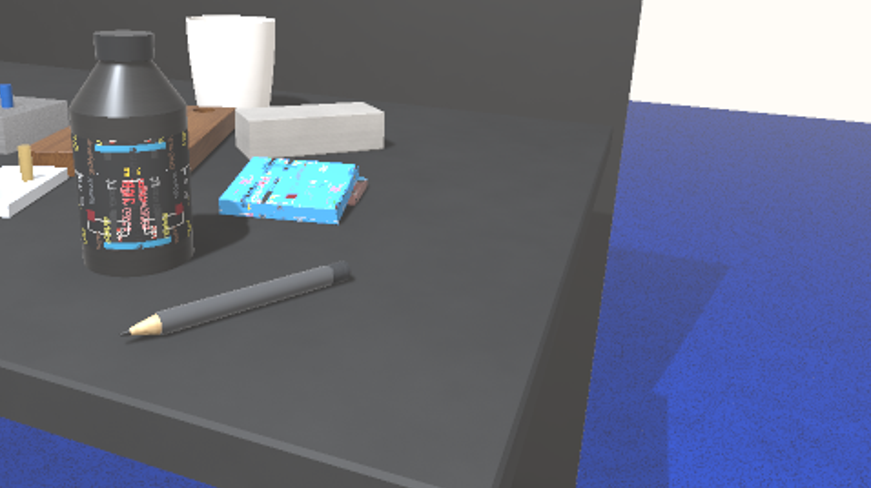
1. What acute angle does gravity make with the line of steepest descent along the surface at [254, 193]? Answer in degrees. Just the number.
79
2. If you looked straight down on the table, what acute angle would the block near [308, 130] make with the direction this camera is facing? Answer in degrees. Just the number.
60
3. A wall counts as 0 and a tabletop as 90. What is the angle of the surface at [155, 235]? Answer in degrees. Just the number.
0
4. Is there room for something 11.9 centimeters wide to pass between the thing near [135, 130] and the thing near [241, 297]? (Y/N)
N
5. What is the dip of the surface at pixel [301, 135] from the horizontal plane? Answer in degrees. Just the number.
90
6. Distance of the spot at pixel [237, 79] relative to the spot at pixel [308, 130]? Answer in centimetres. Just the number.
15.3
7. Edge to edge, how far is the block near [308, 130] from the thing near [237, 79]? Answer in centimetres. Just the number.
9.8
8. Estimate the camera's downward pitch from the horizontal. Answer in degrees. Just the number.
22
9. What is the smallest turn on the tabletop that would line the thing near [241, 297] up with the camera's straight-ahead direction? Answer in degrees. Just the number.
46
